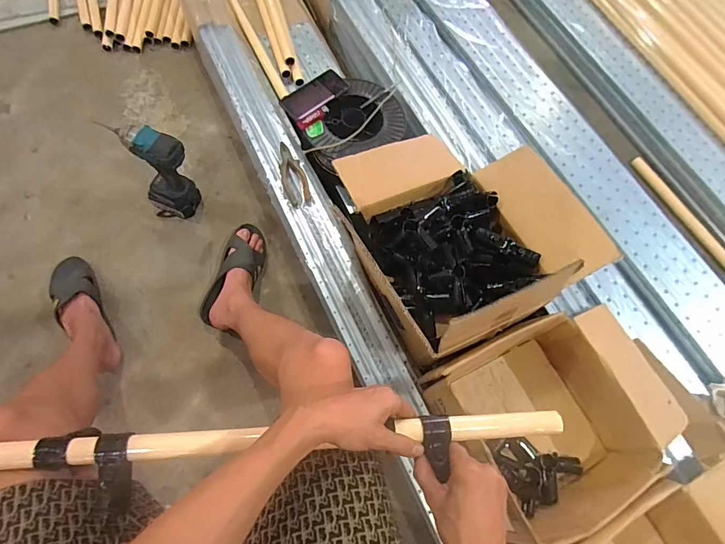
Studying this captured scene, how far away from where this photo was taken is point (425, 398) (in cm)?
79.4

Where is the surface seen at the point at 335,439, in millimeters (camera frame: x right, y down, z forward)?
(-28, 169, 415)

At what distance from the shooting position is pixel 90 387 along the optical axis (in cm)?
62.2

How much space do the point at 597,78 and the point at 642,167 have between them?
30.5 cm

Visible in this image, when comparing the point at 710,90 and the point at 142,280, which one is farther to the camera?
the point at 710,90

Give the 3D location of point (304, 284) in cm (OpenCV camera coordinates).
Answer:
(-13.8, 3.0, 98.7)

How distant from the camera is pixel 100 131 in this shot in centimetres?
107.8

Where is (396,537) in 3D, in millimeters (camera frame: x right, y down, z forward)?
(36, 284, 441)

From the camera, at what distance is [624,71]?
126.2 centimetres

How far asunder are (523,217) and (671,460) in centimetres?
53.2

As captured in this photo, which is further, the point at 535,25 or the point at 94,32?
the point at 535,25

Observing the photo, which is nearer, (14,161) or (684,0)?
(14,161)

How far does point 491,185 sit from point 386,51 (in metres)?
0.506

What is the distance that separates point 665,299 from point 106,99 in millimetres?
1522

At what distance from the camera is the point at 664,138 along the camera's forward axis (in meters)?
1.179

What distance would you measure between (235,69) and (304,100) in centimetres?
22.3

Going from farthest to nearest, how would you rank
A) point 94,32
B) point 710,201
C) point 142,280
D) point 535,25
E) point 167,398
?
point 535,25
point 94,32
point 710,201
point 142,280
point 167,398

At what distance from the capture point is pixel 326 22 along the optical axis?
1.288 meters

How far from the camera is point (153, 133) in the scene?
852 millimetres

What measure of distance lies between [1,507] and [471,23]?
1486mm

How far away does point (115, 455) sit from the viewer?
16.78 inches

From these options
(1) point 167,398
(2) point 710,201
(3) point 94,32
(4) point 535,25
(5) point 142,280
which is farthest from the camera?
(4) point 535,25

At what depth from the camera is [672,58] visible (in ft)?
4.207
